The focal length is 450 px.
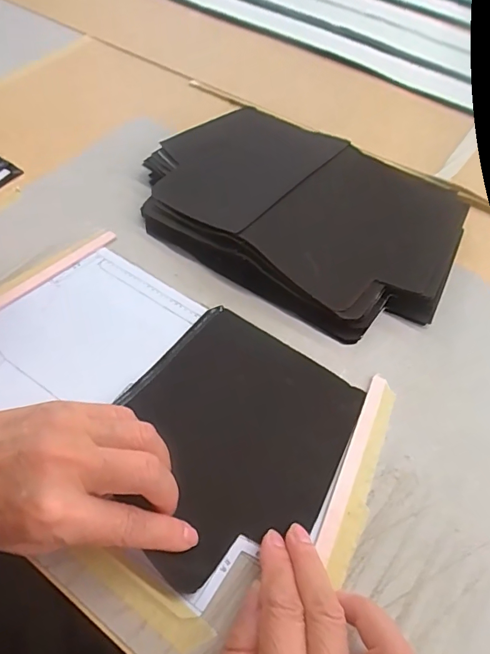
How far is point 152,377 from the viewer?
32.2 cm

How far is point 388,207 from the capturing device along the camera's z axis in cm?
40.1

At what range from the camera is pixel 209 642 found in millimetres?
239

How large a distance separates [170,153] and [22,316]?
0.680 feet

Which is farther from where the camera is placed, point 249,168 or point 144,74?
point 144,74

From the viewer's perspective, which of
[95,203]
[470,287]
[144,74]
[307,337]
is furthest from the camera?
[144,74]

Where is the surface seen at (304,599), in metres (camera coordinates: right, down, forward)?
(0.030, 0.135, 0.223)

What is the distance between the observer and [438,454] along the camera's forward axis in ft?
0.995

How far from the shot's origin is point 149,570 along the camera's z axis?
25.5cm

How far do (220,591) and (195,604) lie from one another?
1.5 centimetres

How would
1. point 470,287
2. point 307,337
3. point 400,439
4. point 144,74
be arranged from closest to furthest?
point 400,439, point 307,337, point 470,287, point 144,74

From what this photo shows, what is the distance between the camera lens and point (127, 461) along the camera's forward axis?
0.227 metres

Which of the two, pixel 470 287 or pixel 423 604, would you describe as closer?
pixel 423 604

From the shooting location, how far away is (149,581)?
0.252 m

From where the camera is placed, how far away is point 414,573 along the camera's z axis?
260mm

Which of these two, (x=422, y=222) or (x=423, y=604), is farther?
(x=422, y=222)

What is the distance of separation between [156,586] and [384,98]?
1.601 feet

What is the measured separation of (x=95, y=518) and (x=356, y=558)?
15.2 centimetres

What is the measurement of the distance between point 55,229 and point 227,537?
304 millimetres

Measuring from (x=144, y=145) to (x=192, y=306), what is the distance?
0.637 ft

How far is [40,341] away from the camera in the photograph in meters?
0.338

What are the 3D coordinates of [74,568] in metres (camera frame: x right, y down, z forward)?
(-0.097, 0.137, 0.254)

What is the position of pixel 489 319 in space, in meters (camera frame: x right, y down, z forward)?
(0.199, -0.006, 0.365)
